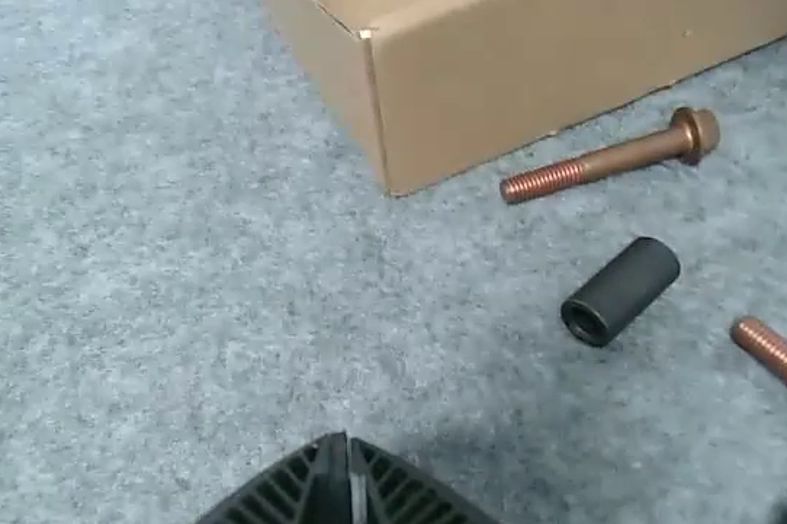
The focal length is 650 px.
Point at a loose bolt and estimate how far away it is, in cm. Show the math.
Pixel: (609, 158)
Opposite edges: (530, 199), (718, 123)
Size in the image = sqrt((718 - 530)^2 + (199 - 123)^2) = 203 px
True size: about 6.7 cm
Distance from the camera = focal length * true size / size in the image = 650 * 6.7 / 203 = 21.5 cm
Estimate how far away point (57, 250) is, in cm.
23.8
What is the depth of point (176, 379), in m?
0.206
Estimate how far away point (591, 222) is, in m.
0.223
